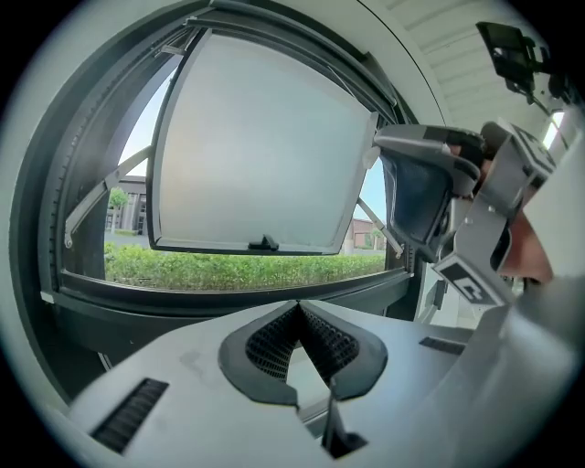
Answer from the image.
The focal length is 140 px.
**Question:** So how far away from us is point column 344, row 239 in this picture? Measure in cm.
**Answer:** 65.9 cm

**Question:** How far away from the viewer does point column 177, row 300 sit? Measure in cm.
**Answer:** 12.6 cm

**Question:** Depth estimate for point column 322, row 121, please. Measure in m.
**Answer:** 0.450 m

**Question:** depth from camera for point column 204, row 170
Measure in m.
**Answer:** 0.357 m

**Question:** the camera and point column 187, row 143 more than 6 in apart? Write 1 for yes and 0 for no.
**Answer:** 1

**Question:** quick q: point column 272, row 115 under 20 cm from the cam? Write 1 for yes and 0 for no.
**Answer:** 0

